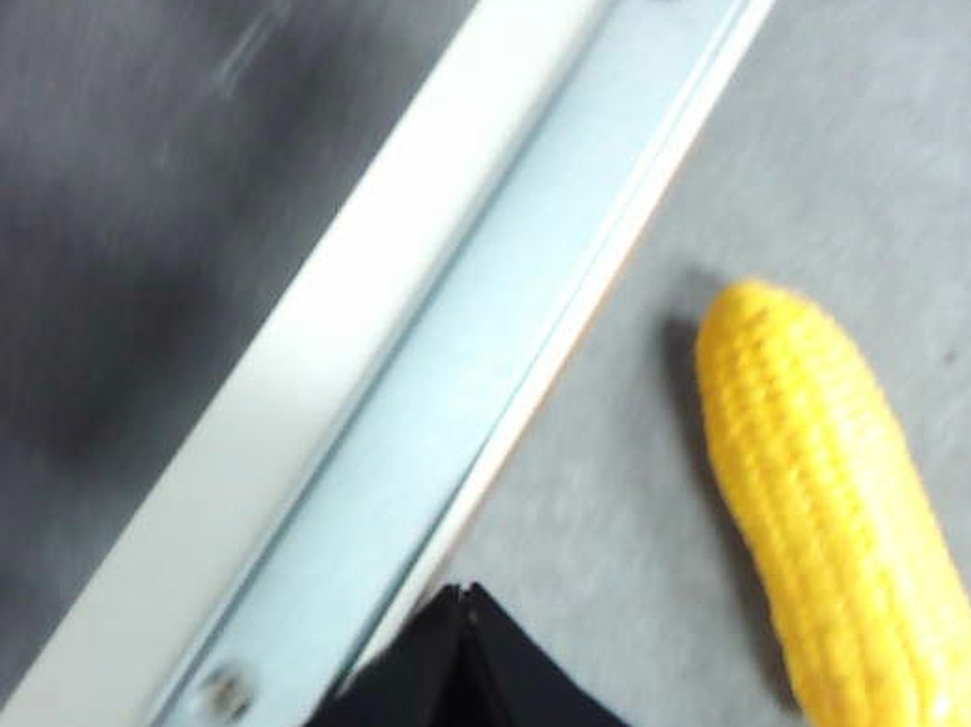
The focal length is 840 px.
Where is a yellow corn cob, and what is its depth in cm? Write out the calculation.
Pixel: (839, 554)
Endpoints: (753, 563), (924, 494)
Apparent size = sqrt((924 - 753)^2 + (563 - 494)^2) = 184 px
Actual size ≈ 4.5 cm
Depth = focal length * actual size / apparent size = 840 * 4.5 / 184 = 20.5 cm
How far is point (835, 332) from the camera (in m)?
0.214
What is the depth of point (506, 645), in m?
0.106
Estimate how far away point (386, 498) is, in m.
0.114
